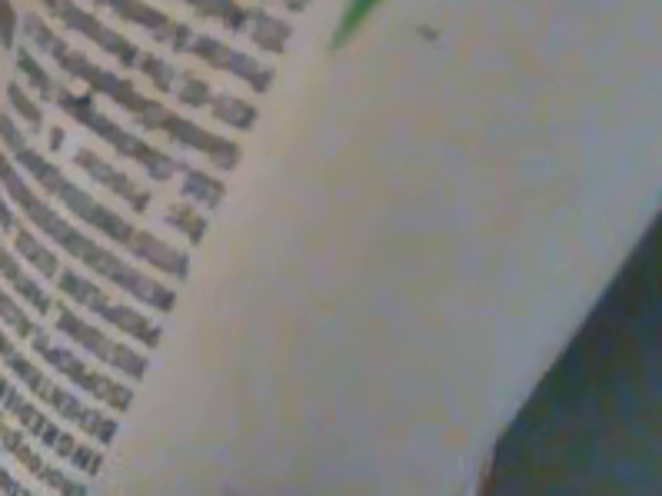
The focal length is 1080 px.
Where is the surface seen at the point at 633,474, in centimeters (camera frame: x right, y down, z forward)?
(2.9, 2.2, 11.4)

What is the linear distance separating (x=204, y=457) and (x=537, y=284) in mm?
22

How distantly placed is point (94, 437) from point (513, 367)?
0.086 ft

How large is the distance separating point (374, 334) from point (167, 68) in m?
0.02

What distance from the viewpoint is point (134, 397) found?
66mm

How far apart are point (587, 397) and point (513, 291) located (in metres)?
0.05

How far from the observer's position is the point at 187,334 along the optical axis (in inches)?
2.56

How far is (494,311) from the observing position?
6.7 cm

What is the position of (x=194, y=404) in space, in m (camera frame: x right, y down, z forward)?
(-0.008, 0.009, 0.066)

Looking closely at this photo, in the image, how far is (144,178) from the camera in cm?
6.3

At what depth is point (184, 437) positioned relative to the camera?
66mm

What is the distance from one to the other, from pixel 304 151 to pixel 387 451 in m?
0.02

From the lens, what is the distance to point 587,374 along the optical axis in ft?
0.38

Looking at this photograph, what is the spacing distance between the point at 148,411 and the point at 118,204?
0.042ft

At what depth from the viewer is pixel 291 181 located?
0.203 ft

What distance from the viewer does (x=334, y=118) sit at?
6.1 cm

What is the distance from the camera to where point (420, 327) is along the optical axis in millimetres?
66

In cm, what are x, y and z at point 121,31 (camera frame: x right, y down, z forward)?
(-1.2, -1.3, 6.1)
